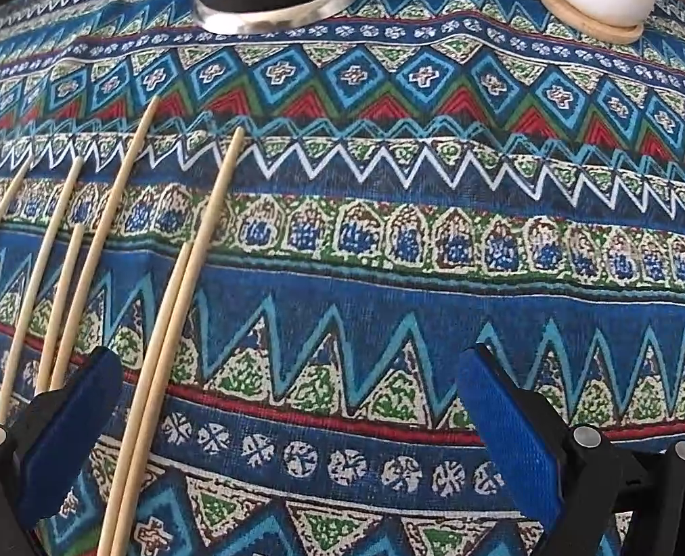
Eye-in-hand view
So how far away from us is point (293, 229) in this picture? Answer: approx. 15.3 centimeters
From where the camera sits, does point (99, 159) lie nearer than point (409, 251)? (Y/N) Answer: N
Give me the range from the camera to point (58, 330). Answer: approx. 14.0 centimeters
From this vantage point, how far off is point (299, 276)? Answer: approx. 14.6 centimeters
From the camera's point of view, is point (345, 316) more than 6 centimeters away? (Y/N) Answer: Y
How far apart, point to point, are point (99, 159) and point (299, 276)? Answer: approx. 12.4 centimeters
